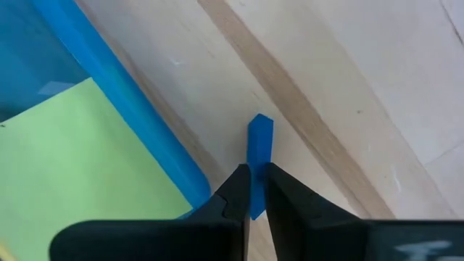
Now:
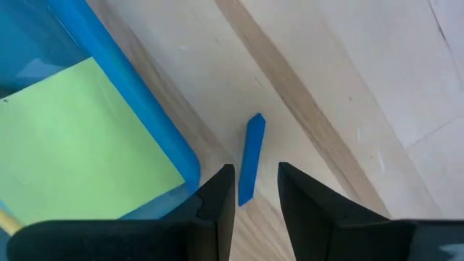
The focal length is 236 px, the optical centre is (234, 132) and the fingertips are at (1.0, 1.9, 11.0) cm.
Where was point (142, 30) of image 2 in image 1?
[133, 45]
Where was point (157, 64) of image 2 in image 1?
[149, 80]
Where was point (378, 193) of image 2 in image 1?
[394, 215]
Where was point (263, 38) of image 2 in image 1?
[259, 48]
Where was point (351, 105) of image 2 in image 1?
[360, 119]
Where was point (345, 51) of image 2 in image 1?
[351, 60]
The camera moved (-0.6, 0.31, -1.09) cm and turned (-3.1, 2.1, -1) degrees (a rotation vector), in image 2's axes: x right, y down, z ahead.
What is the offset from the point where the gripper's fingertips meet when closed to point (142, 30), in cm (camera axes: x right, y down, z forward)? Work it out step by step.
Match in image 1: (133, 45)
Lens distortion: small
Corrected for the turn = (133, 45) rotated by (3.1, -2.1, 1) degrees = (122, 27)
Parallax in x = 122 - 142 = -20 px
Pixels from centre = 122 - 234 = -112 px
Depth = (focal length · move right - pixels from centre · move ahead) / parallax = (236 · (-0.6) - (-112) · (-1.09)) / (-20) = (-141.6 - 122.08) / (-20) = -263.68 / (-20) = 13.2 cm
Right of the camera = (x - centre x) · depth / focal length = (142 - 234) · 13.2 / 236 = -5.1 cm
Down from the camera = (y - centre y) · depth / focal length = (30 - 132) · 13.2 / 236 = -5.7 cm
From the fingertips = (right, down, depth) - fingertips = (-5.1, -5.7, 13.2) - (1.0, 1.9, 11.0) = (-6.1, -7.6, 2.2) cm
If I closed now, would that point be between the fingertips? no
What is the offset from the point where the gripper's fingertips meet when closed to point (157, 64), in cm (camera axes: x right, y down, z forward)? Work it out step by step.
Match in image 1: (149, 80)
Lens distortion: small
Corrected for the turn = (149, 80) rotated by (3.1, -2.1, 1) degrees = (139, 64)
Parallax in x = 139 - 157 = -18 px
Pixels from centre = 139 - 234 = -95 px
Depth = (focal length · move right - pixels from centre · move ahead) / parallax = (236 · (-0.6) - (-95) · (-1.09)) / (-18) = (-141.6 - 103.55) / (-18) = -245.15 / (-18) = 13.6 cm
Right of the camera = (x - centre x) · depth / focal length = (157 - 234) · 13.6 / 236 = -4.4 cm
Down from the camera = (y - centre y) · depth / focal length = (64 - 132) · 13.6 / 236 = -3.9 cm
From the fingertips = (right, down, depth) - fingertips = (-4.4, -3.9, 13.6) - (1.0, 1.9, 11.0) = (-5.4, -5.8, 2.6) cm
If I closed now, would that point be between the fingertips? no
